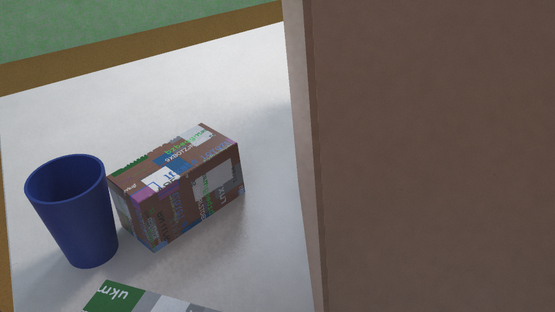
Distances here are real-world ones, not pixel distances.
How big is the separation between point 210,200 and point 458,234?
0.38 meters

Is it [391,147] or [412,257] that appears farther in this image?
[412,257]

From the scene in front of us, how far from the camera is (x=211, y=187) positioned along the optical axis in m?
0.61

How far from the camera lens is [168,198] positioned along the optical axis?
576 mm

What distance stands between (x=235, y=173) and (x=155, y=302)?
0.652ft

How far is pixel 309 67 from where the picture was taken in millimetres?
225

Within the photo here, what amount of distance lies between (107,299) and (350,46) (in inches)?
13.37

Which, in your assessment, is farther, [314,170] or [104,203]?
[104,203]

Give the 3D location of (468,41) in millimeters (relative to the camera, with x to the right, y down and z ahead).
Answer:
(70, -42, 218)

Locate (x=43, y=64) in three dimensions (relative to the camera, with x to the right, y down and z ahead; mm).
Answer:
(-1001, -394, 2546)

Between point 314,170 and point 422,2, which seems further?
point 314,170

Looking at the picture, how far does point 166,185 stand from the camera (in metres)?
0.57

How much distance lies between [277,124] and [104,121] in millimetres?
236

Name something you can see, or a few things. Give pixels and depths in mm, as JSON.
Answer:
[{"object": "cup", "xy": [79, 214], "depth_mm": 535}, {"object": "box", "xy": [176, 186], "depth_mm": 578}]

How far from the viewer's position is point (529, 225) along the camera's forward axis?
0.909 ft

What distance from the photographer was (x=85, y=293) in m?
0.56

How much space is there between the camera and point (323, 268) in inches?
11.52

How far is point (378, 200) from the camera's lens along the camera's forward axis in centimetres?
26.3
